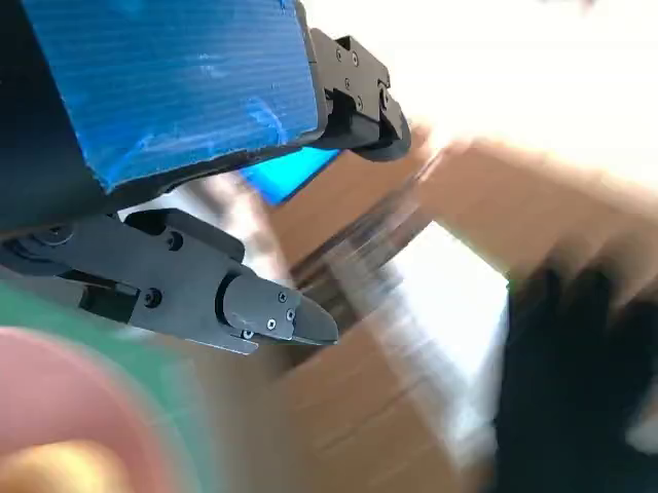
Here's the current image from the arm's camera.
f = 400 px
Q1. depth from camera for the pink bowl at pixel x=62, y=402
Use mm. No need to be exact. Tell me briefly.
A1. That's 271 mm.

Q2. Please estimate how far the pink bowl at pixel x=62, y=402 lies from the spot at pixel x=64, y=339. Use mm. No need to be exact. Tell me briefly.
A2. Roughly 192 mm in a straight line.

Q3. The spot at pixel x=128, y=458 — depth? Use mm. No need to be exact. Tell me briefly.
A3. I'd estimate 269 mm.

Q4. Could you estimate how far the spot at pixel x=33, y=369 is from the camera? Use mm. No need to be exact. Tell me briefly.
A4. The spot at pixel x=33, y=369 sits about 264 mm away.

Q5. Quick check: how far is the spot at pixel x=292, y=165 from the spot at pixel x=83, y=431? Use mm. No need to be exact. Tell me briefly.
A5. It comes to 909 mm.

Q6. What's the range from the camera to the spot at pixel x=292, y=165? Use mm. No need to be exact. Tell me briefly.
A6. Roughly 1108 mm from the viewpoint.

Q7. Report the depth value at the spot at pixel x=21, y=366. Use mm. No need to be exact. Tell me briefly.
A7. Estimated at 259 mm.

